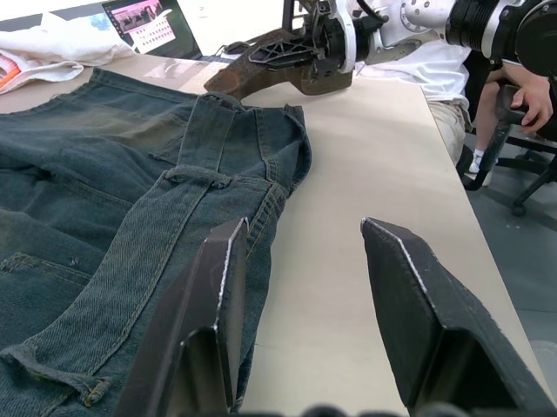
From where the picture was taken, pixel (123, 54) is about 64 cm away.
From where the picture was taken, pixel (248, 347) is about 19 cm away.
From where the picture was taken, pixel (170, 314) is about 6 cm away.
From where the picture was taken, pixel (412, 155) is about 40 cm away.
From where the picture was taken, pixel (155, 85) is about 51 cm away.
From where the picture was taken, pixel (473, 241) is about 28 cm away.
